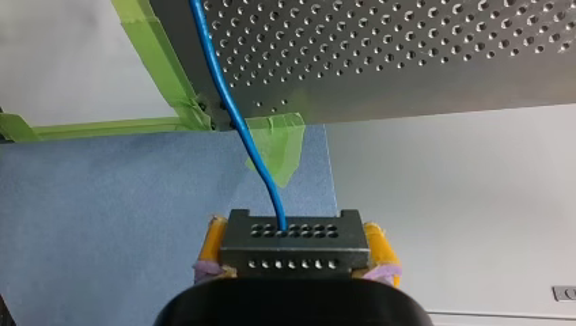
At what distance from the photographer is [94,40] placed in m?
0.445

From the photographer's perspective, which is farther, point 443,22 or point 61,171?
point 61,171

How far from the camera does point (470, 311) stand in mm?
747

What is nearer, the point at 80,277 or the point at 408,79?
the point at 408,79

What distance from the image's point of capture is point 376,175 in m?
0.674

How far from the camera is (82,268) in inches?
29.52

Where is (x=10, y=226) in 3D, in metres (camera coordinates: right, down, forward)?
(-0.494, 0.091, 0.724)

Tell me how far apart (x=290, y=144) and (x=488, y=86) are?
0.220 meters

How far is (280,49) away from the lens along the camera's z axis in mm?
412

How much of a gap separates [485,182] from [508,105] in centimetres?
26.8

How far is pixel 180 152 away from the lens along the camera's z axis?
65.6cm

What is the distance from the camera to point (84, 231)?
2.368ft

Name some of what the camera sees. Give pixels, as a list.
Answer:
- blue cable (227, 102)

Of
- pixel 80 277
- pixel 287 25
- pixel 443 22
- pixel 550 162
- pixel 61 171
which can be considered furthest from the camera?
pixel 80 277

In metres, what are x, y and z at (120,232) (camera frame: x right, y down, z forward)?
(-0.297, 0.103, 0.720)

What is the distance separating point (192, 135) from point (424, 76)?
1.221 feet

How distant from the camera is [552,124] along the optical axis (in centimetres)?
60.0

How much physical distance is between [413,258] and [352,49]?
1.502 feet
